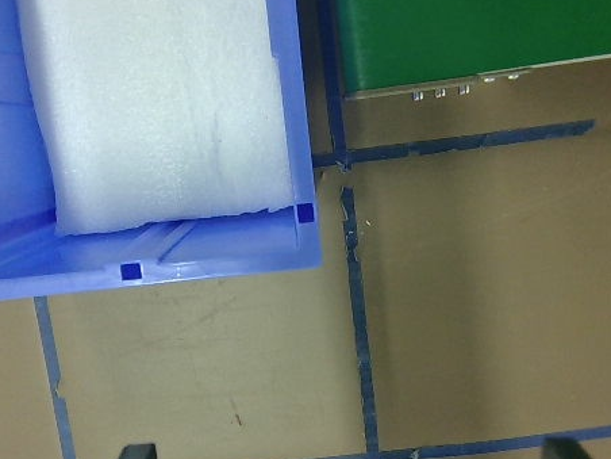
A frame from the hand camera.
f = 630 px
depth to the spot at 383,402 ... 19 in
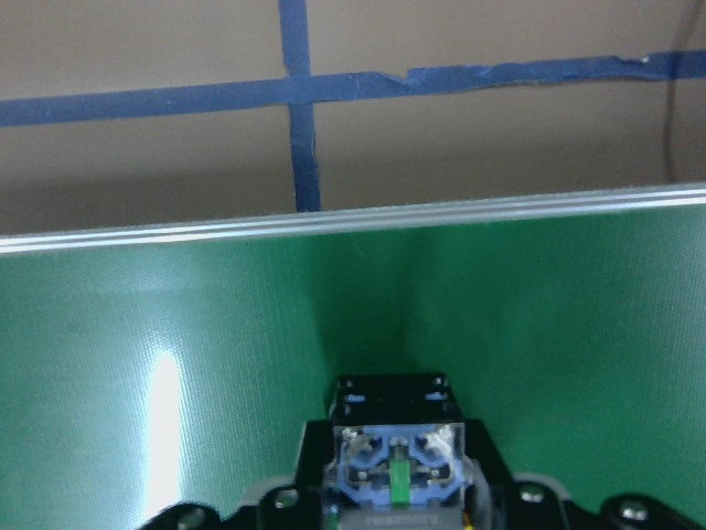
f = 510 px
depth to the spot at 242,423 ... 6 in
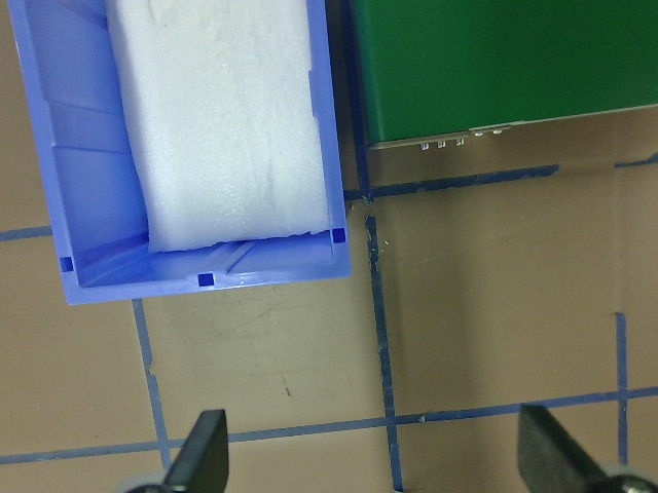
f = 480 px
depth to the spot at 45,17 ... 13 in
